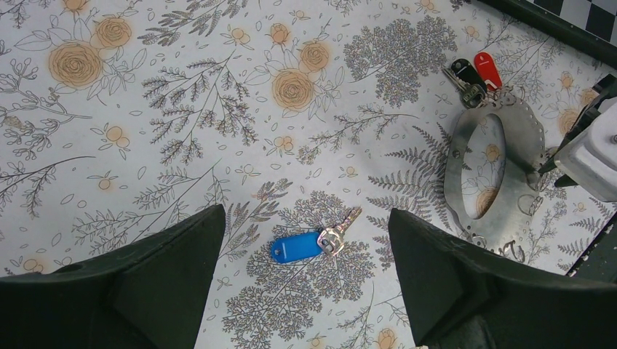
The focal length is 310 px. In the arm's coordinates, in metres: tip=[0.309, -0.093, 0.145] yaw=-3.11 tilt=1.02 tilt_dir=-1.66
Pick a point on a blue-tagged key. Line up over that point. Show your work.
Blue-tagged key: pixel (296, 247)
Where the gripper would land: (278, 219)
Gap right in the picture ~ 0.015 m
Gap up in the picture ~ -0.025 m
Picture right, in the arm's axes = (cos(yaw), sin(yaw)) = (cos(-3.11), sin(-3.11)) = (-1.000, -0.032)
Picture up, in the arm's axes = (-sin(yaw), cos(yaw)) = (0.032, -1.000)
Move = gap right * picture right + gap up * picture up = 0.015 * (-1.000, -0.032) + (-0.025) * (0.032, -1.000) = (-0.016, 0.025) m
Target = tip + move = (0.309, -0.093) + (-0.016, 0.025) = (0.293, -0.068) m
Distance to move = sqrt((-0.016)**2 + 0.025**2) = 0.030 m
Lined up to begin with (within 0.02 m)? 0.030 >= 0.02, so no
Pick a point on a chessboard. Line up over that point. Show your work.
Chessboard: pixel (579, 21)
Where the gripper would land: (278, 219)
Gap right in the picture ~ 0.330 m
Gap up in the picture ~ 0.220 m
Picture right, in the arm's axes = (cos(yaw), sin(yaw)) = (cos(-3.11), sin(-3.11)) = (-1.000, -0.032)
Picture up, in the arm's axes = (-sin(yaw), cos(yaw)) = (0.032, -1.000)
Move = gap right * picture right + gap up * picture up = 0.330 * (-1.000, -0.032) + 0.220 * (0.032, -1.000) = (-0.323, -0.231) m
Target = tip + move = (0.309, -0.093) + (-0.323, -0.231) = (-0.014, -0.324) m
Distance to move = sqrt((-0.323)**2 + (-0.231)**2) = 0.397 m
Lined up to begin with (within 0.02 m)? 0.397 >= 0.02, so no
